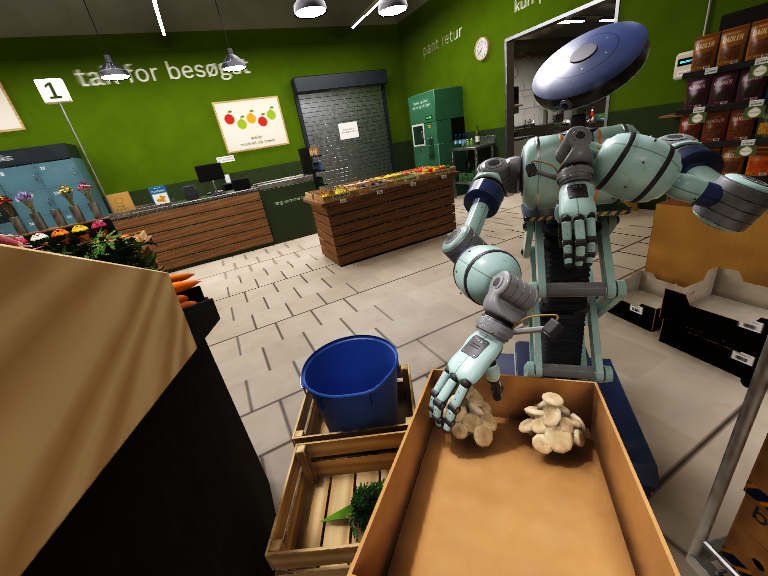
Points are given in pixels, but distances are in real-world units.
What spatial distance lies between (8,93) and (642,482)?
7.940 metres

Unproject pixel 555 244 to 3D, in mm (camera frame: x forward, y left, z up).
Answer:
(1099, -566, 143)

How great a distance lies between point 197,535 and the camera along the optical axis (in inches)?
19.11

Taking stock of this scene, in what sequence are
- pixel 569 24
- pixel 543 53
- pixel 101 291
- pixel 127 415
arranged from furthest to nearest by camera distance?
pixel 543 53, pixel 569 24, pixel 101 291, pixel 127 415

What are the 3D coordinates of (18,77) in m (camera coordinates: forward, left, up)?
(4.733, 5.191, 2.990)

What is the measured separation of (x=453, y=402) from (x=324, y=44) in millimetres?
7644

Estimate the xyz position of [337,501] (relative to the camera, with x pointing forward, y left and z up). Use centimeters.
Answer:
(85.7, 12.0, -54.9)

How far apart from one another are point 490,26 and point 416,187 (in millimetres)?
3166

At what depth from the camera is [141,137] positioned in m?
5.535

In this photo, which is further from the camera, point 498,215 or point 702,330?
point 498,215

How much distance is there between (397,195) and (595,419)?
347.8 centimetres

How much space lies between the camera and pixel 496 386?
0.592 m

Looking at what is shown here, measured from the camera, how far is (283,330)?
8.610 feet

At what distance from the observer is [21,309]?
0.187m

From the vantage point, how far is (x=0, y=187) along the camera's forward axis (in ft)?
15.152

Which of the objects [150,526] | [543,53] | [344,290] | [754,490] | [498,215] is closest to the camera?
[150,526]

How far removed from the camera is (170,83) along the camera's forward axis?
18.036ft

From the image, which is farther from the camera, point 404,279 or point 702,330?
point 404,279

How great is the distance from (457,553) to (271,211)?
17.056 feet

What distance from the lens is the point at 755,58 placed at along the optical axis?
84.31 inches

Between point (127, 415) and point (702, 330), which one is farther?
point (702, 330)

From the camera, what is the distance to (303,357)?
2.234m

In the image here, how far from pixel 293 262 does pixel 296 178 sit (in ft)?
5.270
